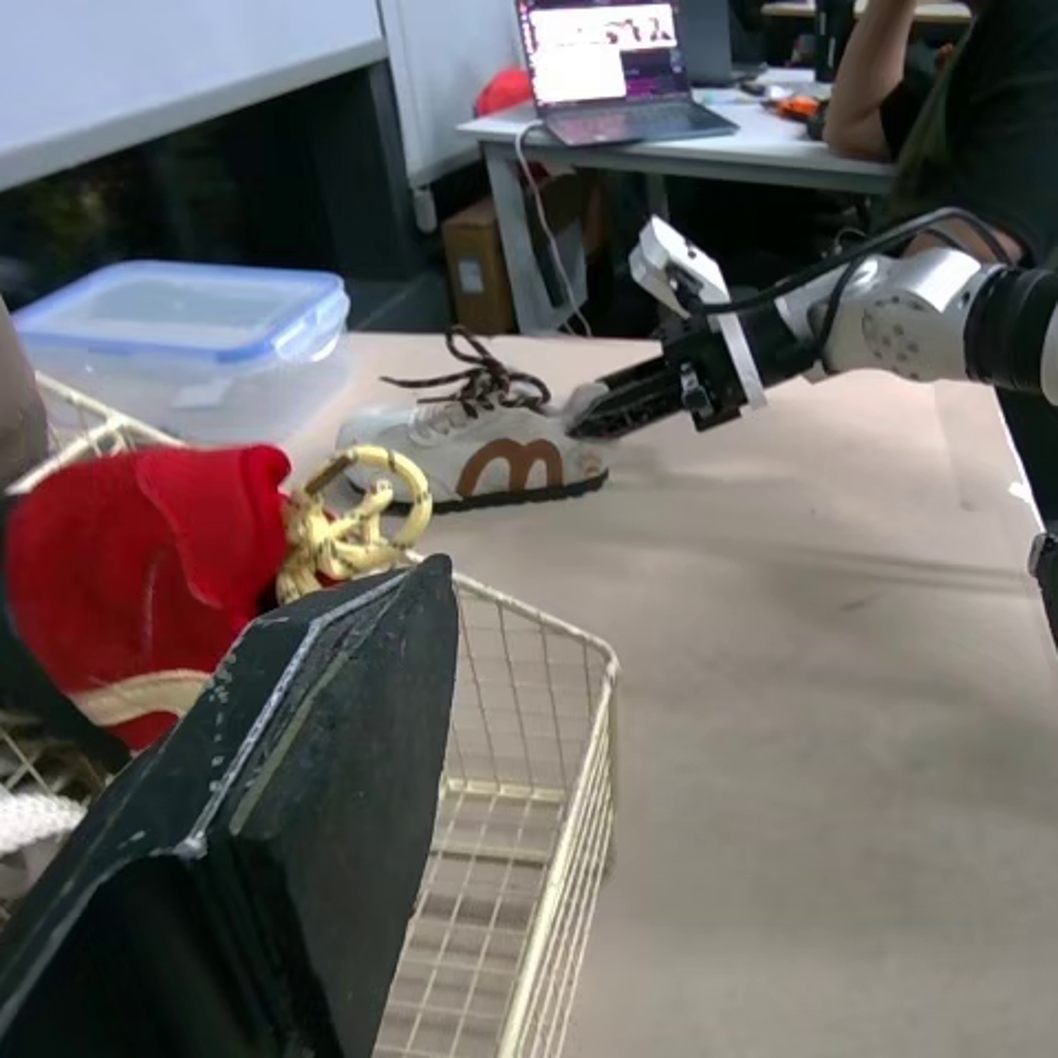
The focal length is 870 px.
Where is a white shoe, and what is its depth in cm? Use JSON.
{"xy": [488, 441], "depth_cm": 48.5}
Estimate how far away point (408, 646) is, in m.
0.084
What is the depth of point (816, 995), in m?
0.275
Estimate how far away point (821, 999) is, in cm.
27.3
